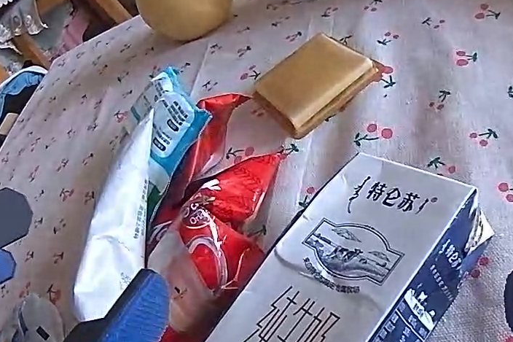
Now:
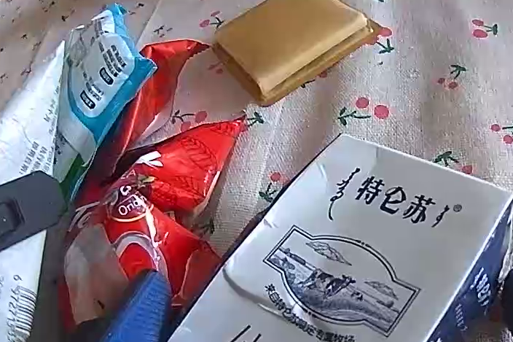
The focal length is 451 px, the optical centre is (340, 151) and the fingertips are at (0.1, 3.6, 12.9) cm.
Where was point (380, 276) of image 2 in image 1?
[379, 247]
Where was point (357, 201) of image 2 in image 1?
[367, 199]
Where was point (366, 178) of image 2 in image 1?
[374, 183]
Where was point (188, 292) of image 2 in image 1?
[241, 277]
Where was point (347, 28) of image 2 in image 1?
[357, 70]
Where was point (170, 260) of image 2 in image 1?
[228, 256]
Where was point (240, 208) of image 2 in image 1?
[283, 215]
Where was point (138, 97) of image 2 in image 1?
[198, 140]
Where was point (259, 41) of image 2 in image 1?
[289, 87]
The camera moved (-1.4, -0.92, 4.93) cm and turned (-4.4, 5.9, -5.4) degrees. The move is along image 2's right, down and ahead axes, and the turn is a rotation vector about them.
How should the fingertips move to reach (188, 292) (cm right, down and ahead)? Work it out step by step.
Same point in image 1: (241, 277)
Lens distortion: too large to triangulate
Depth by eye ≈ 12.0 cm
Right of the camera ≈ -4.4 cm
Down from the camera ≈ 4.1 cm
From the fingertips = (right, down, depth) - fingertips = (-4.4, 4.1, 12.0) - (0.1, 3.6, 12.9) = (-4.5, 0.5, -0.9) cm
Would the fingertips close on that exact spot? maybe
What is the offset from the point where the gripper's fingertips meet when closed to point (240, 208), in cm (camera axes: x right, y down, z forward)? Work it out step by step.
Same point in image 1: (283, 215)
Lens distortion: small
With the camera's turn undone = (283, 215) rotated by (4.4, -5.9, 5.4) degrees = (231, 173)
Parallax in y = 173 - 208 = -35 px
Pixels from centre = 173 - 151 = 22 px
Depth = (focal length * move down - pixels from centre * move ahead) / parallax = (451 * (-0.92) - 22 * 4.93) / (-35) = (-414.92 - 108.46) / (-35) = -523.38 / (-35) = 15.0 cm
Right of the camera ≈ -3.4 cm
Down from the camera ≈ 2.0 cm
From the fingertips = (right, down, depth) - fingertips = (-3.4, 2.0, 15.0) - (0.1, 3.6, 12.9) = (-3.5, -1.6, 2.1) cm
Would the fingertips close on that exact spot? no
